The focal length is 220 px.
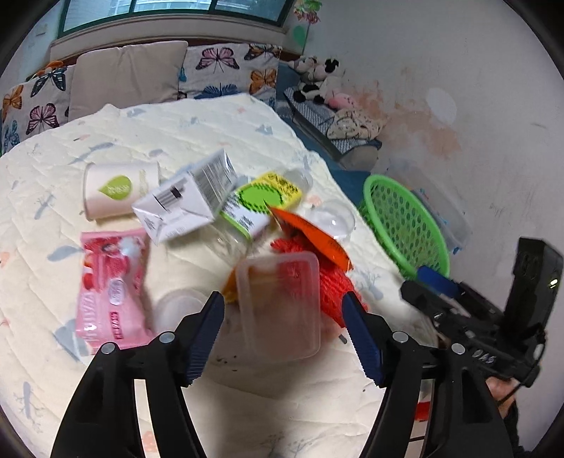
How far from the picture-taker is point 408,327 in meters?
0.233

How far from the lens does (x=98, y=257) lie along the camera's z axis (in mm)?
134

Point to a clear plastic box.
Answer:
[278,302]

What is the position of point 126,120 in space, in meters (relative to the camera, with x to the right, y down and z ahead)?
(-0.307, -0.237, 0.301)

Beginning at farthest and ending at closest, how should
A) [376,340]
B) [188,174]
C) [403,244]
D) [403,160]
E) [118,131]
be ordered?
[403,160] > [403,244] > [118,131] > [188,174] > [376,340]

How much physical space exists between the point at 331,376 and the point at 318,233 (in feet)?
0.447

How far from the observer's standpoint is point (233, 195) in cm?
20.7

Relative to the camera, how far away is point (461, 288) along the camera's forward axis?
168mm

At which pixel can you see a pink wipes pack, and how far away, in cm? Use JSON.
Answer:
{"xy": [111, 285], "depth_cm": 12.5}

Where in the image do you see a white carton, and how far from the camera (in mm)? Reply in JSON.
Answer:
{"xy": [183, 200], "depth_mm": 143}

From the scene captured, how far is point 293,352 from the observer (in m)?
0.177

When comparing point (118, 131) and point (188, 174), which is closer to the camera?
point (188, 174)

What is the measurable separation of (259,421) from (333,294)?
0.130 meters

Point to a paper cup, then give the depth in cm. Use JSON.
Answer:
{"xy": [116, 192], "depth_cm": 15.7}

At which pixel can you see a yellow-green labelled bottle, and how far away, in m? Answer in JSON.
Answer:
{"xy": [262, 202], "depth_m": 0.211}

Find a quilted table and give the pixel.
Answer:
(105, 134)

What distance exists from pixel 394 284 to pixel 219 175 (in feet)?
0.836

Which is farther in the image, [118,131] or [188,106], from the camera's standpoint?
[188,106]

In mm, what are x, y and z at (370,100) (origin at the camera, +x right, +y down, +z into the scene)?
(509, -794, 973)

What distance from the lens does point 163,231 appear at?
6.17 inches

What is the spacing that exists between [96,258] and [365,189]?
39.3 centimetres

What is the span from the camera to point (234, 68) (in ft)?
2.678

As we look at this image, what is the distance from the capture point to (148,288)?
0.552ft
